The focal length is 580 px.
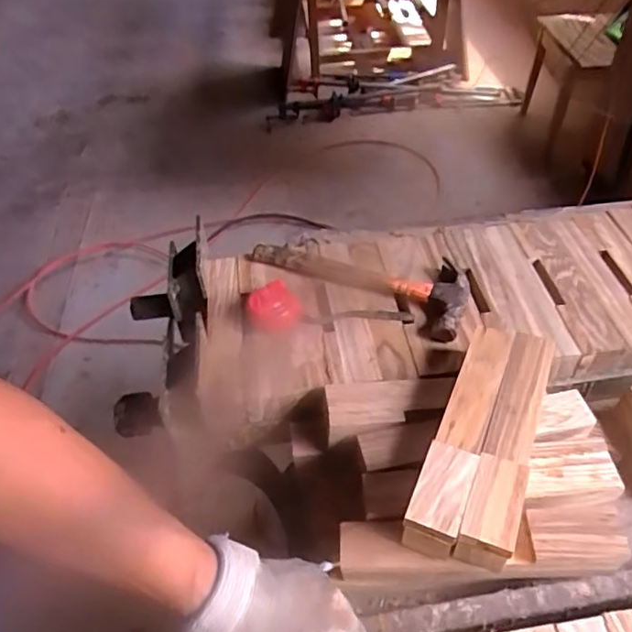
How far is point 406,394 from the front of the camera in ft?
2.14

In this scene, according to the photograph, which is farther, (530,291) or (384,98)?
(384,98)

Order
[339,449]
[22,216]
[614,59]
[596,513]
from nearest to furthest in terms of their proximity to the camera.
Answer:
[596,513]
[339,449]
[614,59]
[22,216]

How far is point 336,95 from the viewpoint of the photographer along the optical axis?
2680 mm

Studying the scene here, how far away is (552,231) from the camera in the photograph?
0.83 meters

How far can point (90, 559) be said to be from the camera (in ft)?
1.30

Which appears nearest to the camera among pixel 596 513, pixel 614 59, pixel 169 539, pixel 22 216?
pixel 169 539

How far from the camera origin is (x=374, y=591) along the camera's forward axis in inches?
22.60

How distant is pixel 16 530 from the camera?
1.270 ft

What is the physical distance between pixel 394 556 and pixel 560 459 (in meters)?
0.20

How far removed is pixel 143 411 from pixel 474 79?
2.44 metres

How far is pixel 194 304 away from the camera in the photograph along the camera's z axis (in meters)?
0.80

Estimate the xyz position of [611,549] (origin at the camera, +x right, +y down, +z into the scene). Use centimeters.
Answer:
(25.5, 20.1, 49.9)

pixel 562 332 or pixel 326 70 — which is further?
pixel 326 70

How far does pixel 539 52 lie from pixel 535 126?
1.525 ft

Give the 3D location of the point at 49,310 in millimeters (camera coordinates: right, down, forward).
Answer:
(-853, -16, 1886)

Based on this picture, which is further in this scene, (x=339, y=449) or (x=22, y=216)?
(x=22, y=216)

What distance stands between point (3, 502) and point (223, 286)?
17.69 inches

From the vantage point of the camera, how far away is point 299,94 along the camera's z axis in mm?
2653

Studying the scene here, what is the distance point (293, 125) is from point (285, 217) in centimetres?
68.5

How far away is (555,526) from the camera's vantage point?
522 millimetres

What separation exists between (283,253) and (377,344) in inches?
7.64

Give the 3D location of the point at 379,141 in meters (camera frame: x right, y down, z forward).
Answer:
(0.274, -0.749, 2.496)
